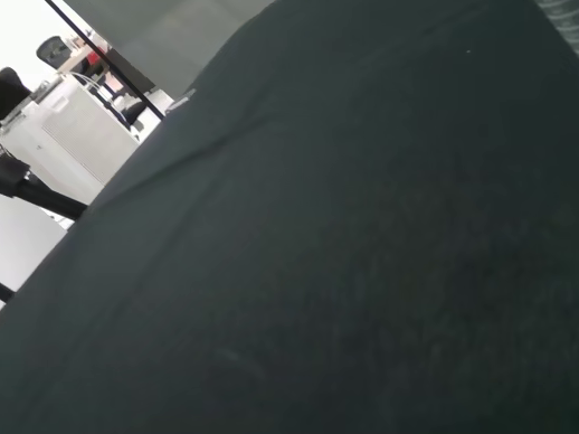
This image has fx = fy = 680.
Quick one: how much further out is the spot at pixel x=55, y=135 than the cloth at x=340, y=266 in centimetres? 229.1 cm
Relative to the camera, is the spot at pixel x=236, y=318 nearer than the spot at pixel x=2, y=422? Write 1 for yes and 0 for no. 1
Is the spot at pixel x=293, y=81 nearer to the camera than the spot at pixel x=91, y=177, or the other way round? The spot at pixel x=293, y=81
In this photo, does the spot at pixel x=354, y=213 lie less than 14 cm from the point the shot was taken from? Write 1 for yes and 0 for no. 0
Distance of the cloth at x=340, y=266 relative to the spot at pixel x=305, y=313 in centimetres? 2.3 cm
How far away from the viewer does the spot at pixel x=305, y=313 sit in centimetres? 25.2 cm
